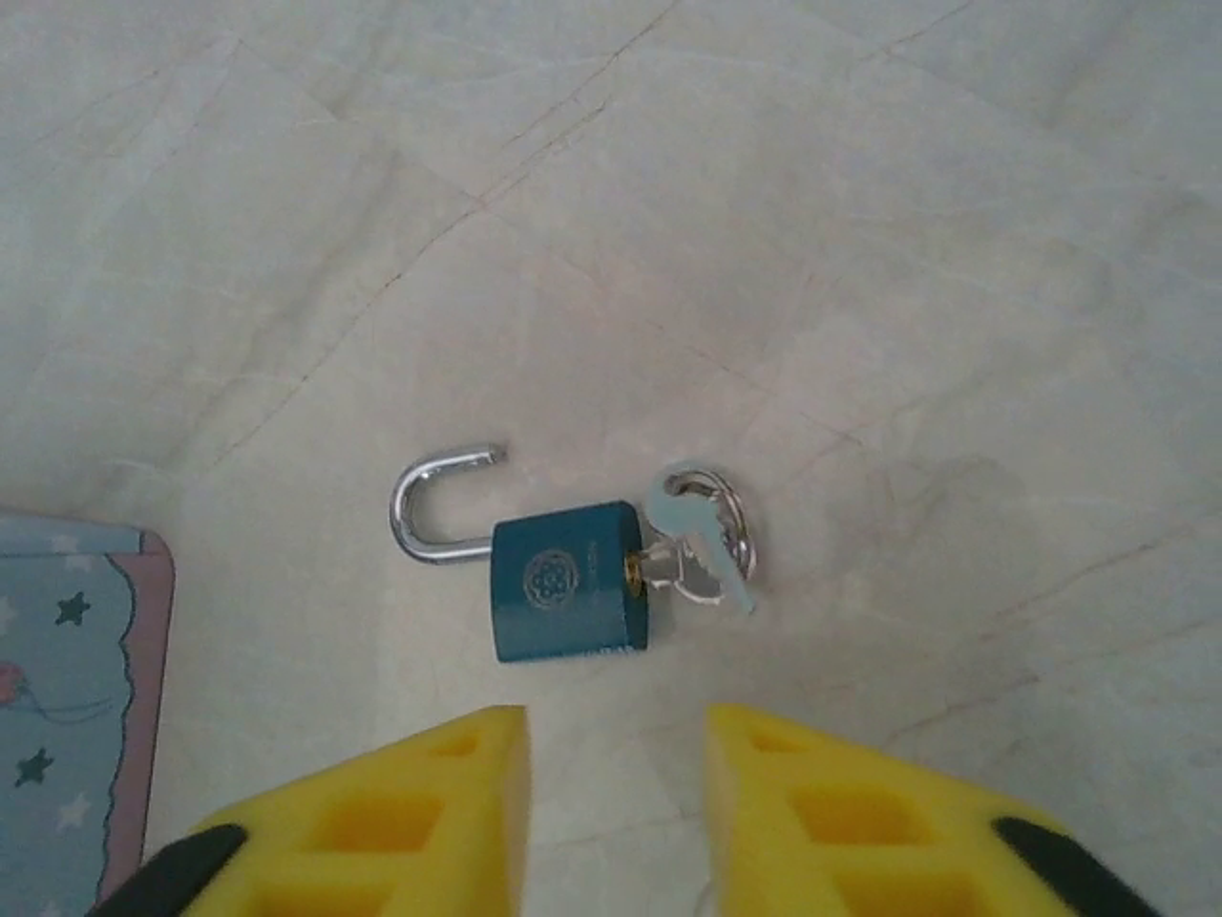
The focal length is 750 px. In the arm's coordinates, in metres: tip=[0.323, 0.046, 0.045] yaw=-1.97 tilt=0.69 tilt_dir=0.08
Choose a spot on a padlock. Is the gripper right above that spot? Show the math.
Padlock: pixel (569, 608)
Where the gripper would land: (686, 699)
Error right in the image ≈ -0.015 m
Error up in the image ≈ 0.015 m
Image right, in the arm's axes = (cos(yaw), sin(yaw)) = (cos(-1.97), sin(-1.97)) = (-0.389, -0.921)
Image up, in the arm's axes = (-sin(yaw), cos(yaw)) = (0.921, -0.389)
Move = error right × image right + error up × image up = -0.015 × (-0.389, -0.921) + 0.015 × (0.921, -0.389) = (0.020, 0.008) m
Target = tip + move = (0.323, 0.046) + (0.020, 0.008) = (0.343, 0.054) m
Length of the move = √(0.020² + 0.008²) = 0.022 m
Lined up (within 0.02 m)? 0.022 ≥ 0.02, so no
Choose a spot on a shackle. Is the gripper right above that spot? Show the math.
Shackle: pixel (430, 507)
Where the gripper would land: (686, 699)
Error right in the image ≈ -0.050 m
Error up in the image ≈ 0.033 m
Image right, in the arm's axes = (cos(yaw), sin(yaw)) = (cos(-1.97), sin(-1.97)) = (-0.389, -0.921)
Image up, in the arm's axes = (-sin(yaw), cos(yaw)) = (0.921, -0.389)
Move = error right × image right + error up × image up = -0.050 × (-0.389, -0.921) + 0.033 × (0.921, -0.389) = (0.050, 0.033) m
Target = tip + move = (0.323, 0.046) + (0.050, 0.033) = (0.373, 0.079) m
Length of the move = √(0.050² + 0.033²) = 0.060 m
Lined up (within 0.02 m)? 0.060 ≥ 0.02, so no
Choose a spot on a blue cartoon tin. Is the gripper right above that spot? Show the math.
Blue cartoon tin: pixel (58, 707)
Where the gripper would land: (686, 699)
Error right in the image ≈ -0.124 m
Error up in the image ≈ -0.005 m
Image right, in the arm's axes = (cos(yaw), sin(yaw)) = (cos(-1.97), sin(-1.97)) = (-0.389, -0.921)
Image up, in the arm's axes = (-sin(yaw), cos(yaw)) = (0.921, -0.389)
Move = error right × image right + error up × image up = -0.124 × (-0.389, -0.921) + (-0.005) × (0.921, -0.389) = (0.044, 0.116) m
Target = tip + move = (0.323, 0.046) + (0.044, 0.116) = (0.367, 0.162) m
Length of the move = √(0.044² + 0.116²) = 0.124 m
Lined up (within 0.02 m)? 0.124 ≥ 0.02, so no
